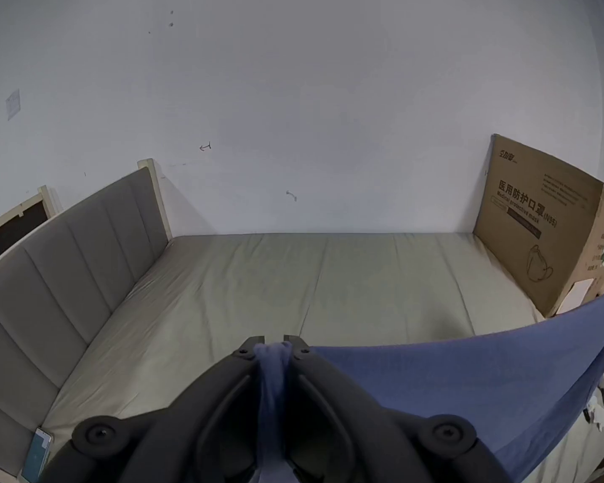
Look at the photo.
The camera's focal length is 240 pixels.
(1) For this image, determine the depth of point column 258, row 111.
A: 313 mm
B: 497 mm
C: 197 mm
D: 789 mm
Solution: D
(2) What's the range from the camera to point column 427, row 221?
A: 266 mm
B: 522 mm
C: 136 mm
D: 1025 mm
Solution: D
(3) Find the distance between the bed at column 261, row 288 and the camera.
A: 722 mm
B: 415 mm
Solution: A
(4) Compute the depth difference, point column 458, row 221 minus point column 182, row 72.
A: 714 mm
B: 340 mm
Solution: B
